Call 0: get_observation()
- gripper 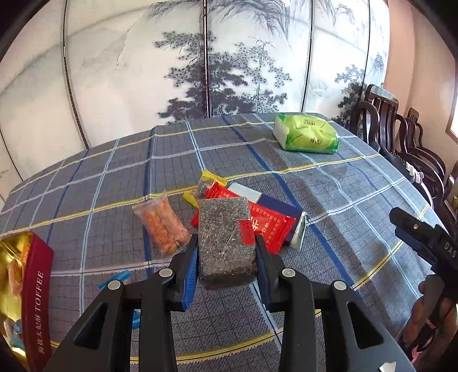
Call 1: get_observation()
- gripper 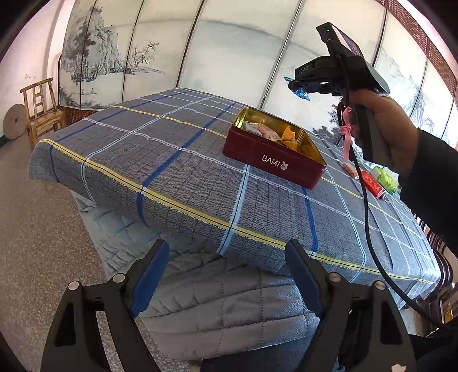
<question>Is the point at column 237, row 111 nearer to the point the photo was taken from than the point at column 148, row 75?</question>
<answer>yes</answer>
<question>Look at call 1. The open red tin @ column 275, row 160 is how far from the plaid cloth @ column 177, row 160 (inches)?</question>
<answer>~5.9 inches</answer>
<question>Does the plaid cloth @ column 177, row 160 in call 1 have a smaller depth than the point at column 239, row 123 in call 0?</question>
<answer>yes</answer>
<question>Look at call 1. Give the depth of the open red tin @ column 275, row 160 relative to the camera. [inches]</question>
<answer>~10.6 inches</answer>
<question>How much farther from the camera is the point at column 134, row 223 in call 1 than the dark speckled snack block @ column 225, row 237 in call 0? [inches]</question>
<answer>6.4 inches</answer>
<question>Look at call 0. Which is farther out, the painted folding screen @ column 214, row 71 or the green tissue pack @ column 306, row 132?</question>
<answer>the painted folding screen</answer>
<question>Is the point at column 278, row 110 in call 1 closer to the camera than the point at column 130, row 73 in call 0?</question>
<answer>no</answer>
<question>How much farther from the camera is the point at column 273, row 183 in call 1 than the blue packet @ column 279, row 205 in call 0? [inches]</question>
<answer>1.6 inches</answer>
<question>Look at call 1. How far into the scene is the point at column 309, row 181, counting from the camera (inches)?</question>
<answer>~11.0 inches</answer>
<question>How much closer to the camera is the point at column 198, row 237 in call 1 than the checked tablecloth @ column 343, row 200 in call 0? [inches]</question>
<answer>2.5 inches</answer>
